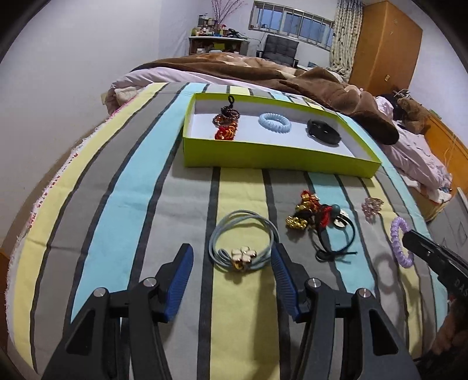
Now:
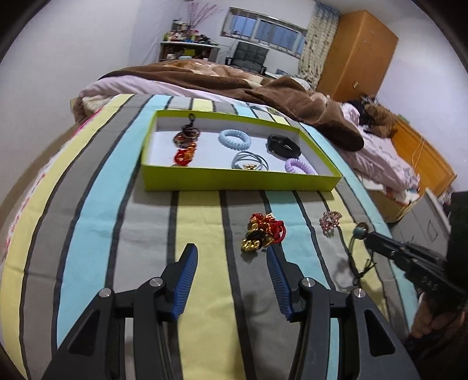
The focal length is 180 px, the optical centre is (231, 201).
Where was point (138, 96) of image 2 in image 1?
[173, 84]
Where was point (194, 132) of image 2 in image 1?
[234, 114]
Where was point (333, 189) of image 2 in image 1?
[373, 177]
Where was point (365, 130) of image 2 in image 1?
[399, 124]
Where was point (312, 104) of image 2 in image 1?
[347, 94]
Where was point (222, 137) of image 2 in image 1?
[262, 119]
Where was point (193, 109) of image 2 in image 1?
[231, 93]
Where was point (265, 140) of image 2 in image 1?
[304, 125]
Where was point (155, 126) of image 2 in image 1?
[194, 107]
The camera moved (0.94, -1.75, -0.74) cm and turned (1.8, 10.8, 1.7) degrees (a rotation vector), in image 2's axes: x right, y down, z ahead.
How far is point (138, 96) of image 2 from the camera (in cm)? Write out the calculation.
Match in image 1: (173, 84)
Lens distortion: too large to triangulate
Estimated depth ≈ 33.9 cm
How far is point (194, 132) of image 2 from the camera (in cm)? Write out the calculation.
Match in image 1: (234, 114)
Lens distortion: too large to triangulate
Estimated depth ≈ 24.7 cm
